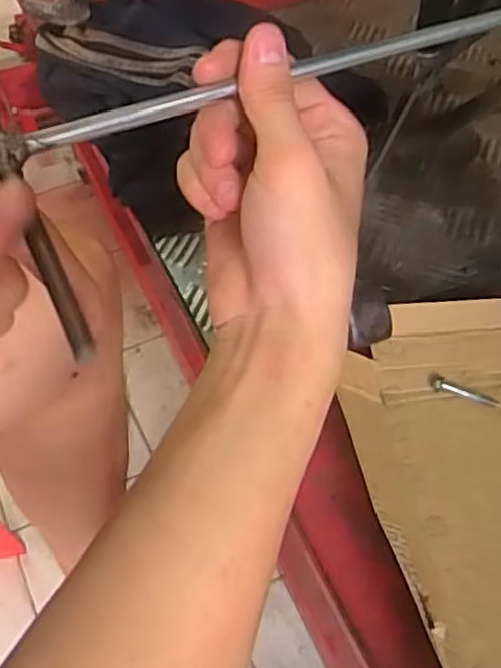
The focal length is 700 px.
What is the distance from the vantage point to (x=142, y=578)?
0.753 ft

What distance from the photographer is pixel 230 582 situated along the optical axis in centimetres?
22.8

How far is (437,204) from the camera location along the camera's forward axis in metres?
0.545

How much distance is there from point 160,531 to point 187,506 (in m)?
0.012

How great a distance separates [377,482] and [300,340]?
0.147 metres

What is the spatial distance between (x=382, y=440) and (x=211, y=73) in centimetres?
23.2

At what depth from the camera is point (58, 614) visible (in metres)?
0.230

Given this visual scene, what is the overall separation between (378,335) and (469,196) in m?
0.185

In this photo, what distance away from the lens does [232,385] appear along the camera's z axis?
260mm

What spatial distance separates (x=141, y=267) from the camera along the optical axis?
1031mm

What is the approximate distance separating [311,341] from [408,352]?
0.668 ft

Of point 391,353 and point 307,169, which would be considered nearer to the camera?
point 307,169

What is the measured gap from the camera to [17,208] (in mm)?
222

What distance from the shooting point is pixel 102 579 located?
233 mm

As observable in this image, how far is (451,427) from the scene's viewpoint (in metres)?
0.423

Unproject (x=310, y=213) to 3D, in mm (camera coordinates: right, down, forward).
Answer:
(22, -43, 249)

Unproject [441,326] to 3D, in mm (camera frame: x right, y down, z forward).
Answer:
(122, -5, 451)

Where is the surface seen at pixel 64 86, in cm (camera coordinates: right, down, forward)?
(-15.6, -20.7, 57.4)

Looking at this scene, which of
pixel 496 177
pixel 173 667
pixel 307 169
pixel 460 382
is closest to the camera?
pixel 173 667

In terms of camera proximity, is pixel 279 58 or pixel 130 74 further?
pixel 130 74

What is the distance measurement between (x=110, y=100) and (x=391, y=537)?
408mm

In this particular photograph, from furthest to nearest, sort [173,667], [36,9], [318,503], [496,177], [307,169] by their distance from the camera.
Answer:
[496,177]
[36,9]
[318,503]
[307,169]
[173,667]

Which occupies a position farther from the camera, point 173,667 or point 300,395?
point 300,395
